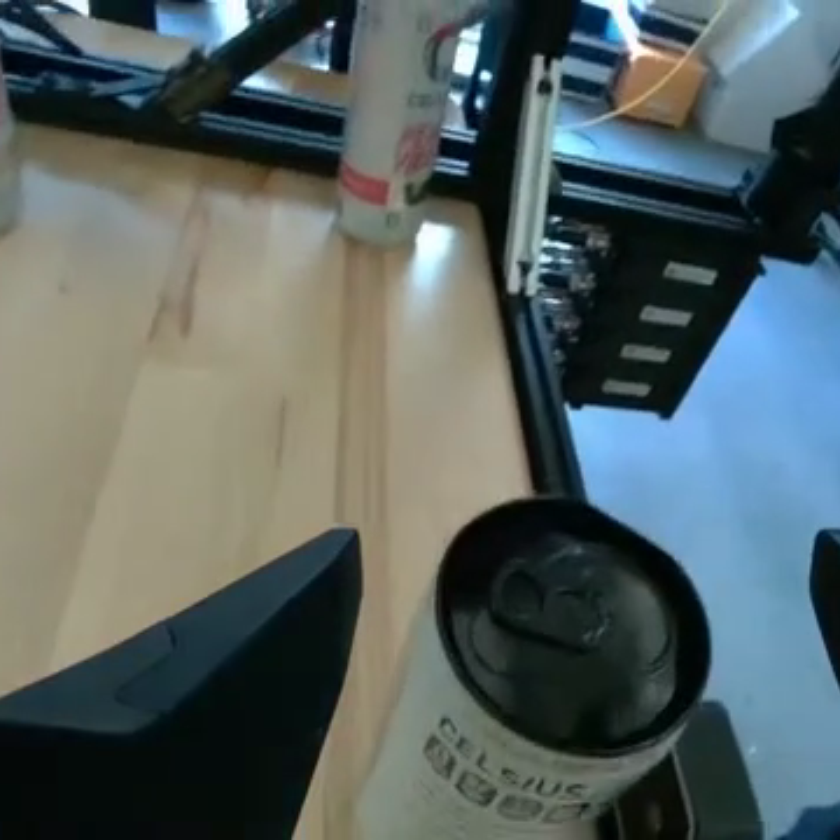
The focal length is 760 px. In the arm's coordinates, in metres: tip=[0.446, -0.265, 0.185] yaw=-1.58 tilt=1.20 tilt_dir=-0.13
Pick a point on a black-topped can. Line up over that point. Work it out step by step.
Black-topped can: pixel (556, 675)
Going straight down, the gripper lands at: (517, 670)
Gap right in the image ≈ 0.007 m
Gap up in the image ≈ 0.000 m
Image right, in the arm's axes = (cos(yaw), sin(yaw)) = (cos(-1.58), sin(-1.58)) = (-0.009, -1.000)
Image up, in the arm's axes = (-sin(yaw), cos(yaw)) = (1.000, -0.009)
Move = gap right * image right + gap up * image up = 0.007 * (-0.009, -1.000) + 0.000 * (1.000, -0.009) = (0.000, -0.007) m
Target = tip + move = (0.446, -0.265) + (0.000, -0.007) = (0.446, -0.272) m
Length of the move = sqrt(0.000^2 + (-0.007)^2) = 0.007 m
Lined up before moving (within 0.02 m)? 0.007 < 0.02, so yes
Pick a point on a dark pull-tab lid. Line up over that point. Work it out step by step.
Dark pull-tab lid: pixel (570, 614)
Going straight down, the gripper lands at: (517, 670)
Gap right in the image ≈ 0.010 m
Gap up in the image ≈ 0.012 m
Image right, in the arm's axes = (cos(yaw), sin(yaw)) = (cos(-1.58), sin(-1.58)) = (-0.009, -1.000)
Image up, in the arm's axes = (-sin(yaw), cos(yaw)) = (1.000, -0.009)
Move = gap right * image right + gap up * image up = 0.010 * (-0.009, -1.000) + 0.012 * (1.000, -0.009) = (0.012, -0.010) m
Target = tip + move = (0.446, -0.265) + (0.012, -0.010) = (0.458, -0.275) m
Length of the move = sqrt(0.012^2 + (-0.010)^2) = 0.016 m
Lined up before moving (within 0.02 m)? 0.016 < 0.02, so yes
